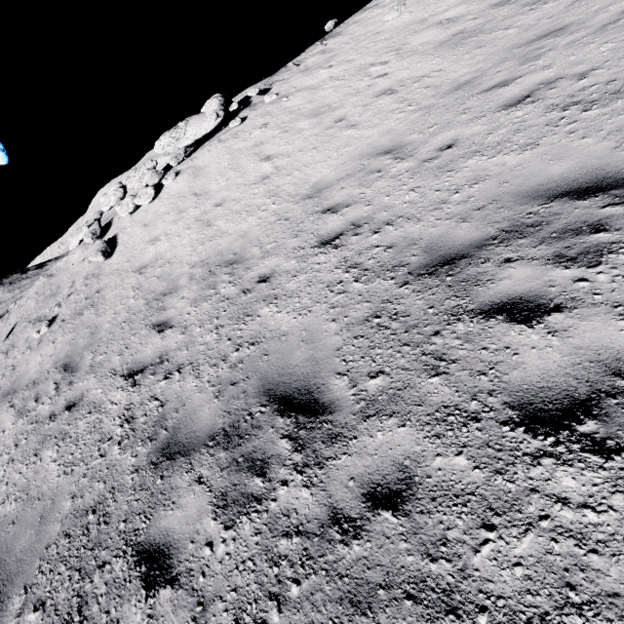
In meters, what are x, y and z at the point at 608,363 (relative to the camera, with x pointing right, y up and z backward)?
(2.17, -0.37, -2.28)

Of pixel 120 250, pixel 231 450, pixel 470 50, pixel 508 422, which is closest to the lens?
pixel 508 422

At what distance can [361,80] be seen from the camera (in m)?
9.57

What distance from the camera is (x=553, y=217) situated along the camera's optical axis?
11.5 ft

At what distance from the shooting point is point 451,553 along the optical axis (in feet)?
6.53

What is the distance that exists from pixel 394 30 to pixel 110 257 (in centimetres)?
1240

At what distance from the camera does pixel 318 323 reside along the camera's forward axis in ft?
14.1

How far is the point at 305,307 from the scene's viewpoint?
4.67 meters

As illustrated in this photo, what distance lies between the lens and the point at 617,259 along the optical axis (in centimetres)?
280

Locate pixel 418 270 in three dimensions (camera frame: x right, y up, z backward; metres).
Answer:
(1.38, 0.53, -4.02)

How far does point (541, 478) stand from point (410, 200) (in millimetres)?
4353

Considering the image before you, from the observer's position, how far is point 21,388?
22.3 ft

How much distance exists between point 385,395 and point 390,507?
95cm

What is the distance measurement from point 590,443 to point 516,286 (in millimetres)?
1586

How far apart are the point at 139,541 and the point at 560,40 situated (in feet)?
34.9

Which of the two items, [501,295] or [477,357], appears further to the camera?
[501,295]

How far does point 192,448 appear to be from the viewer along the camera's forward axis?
376cm

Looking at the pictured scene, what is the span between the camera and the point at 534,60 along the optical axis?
615 cm

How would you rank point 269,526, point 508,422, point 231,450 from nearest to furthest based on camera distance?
point 508,422
point 269,526
point 231,450

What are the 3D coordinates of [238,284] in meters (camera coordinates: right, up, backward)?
(-1.42, 0.53, -6.00)

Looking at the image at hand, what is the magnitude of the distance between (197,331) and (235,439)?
2.53 meters

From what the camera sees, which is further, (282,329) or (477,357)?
(282,329)

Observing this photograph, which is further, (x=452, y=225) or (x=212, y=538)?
(x=452, y=225)
